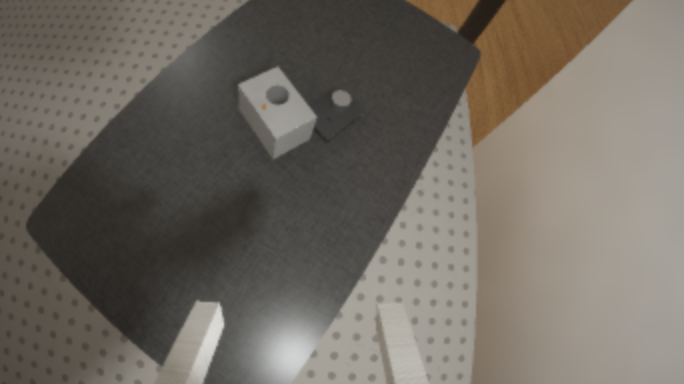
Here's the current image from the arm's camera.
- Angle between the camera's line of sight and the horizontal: 66°
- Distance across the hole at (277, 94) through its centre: 0.03 meters
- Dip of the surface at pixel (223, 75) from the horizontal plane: 0°
